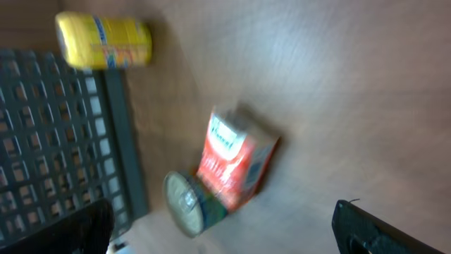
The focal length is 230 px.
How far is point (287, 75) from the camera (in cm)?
15.3
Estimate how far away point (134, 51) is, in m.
0.27
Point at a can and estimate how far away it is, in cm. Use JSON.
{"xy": [198, 211], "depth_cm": 22.4}
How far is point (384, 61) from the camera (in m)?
0.11
